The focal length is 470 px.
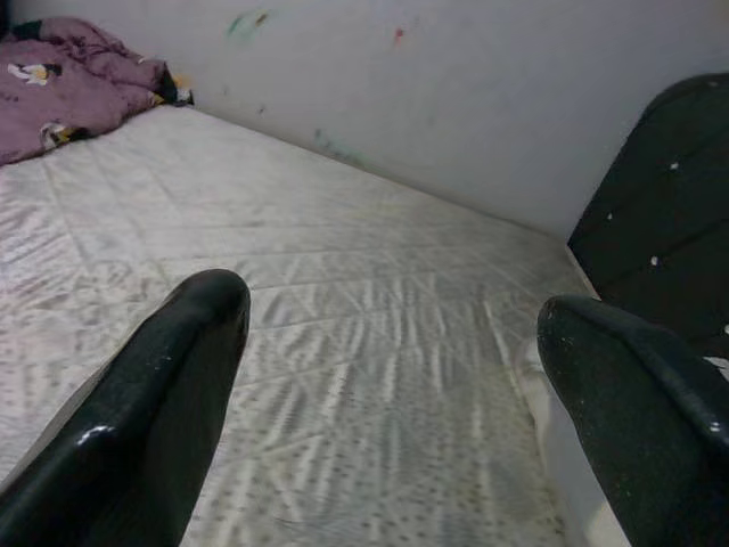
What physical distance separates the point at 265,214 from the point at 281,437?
55.4 cm

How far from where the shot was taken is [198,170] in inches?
41.65

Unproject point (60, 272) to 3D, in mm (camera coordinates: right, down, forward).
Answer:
(-429, 1, 648)

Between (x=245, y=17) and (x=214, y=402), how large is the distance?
1458 mm

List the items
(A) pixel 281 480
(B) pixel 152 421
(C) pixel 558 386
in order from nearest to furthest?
(B) pixel 152 421
(C) pixel 558 386
(A) pixel 281 480

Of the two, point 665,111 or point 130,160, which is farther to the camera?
point 665,111

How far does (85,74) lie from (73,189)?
0.590m

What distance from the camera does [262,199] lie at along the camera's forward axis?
1.029m

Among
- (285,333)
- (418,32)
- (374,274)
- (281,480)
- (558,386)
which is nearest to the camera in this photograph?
(558,386)

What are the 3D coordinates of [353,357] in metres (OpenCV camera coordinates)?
(-0.018, 0.127, 0.689)

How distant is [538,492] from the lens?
583 millimetres

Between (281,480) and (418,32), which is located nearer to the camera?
(281,480)

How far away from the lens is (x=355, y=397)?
2.041 feet

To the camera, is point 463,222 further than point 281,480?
Yes

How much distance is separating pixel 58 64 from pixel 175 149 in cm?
42.2

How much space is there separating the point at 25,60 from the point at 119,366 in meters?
1.467

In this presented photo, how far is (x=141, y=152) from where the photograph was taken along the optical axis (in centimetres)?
104.8

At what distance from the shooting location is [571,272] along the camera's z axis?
123.6 centimetres

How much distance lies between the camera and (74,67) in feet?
4.049

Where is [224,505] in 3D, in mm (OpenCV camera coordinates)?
(-137, 227, 447)

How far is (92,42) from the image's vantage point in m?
1.312

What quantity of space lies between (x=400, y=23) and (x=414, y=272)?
0.736 metres

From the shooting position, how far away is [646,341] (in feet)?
0.238
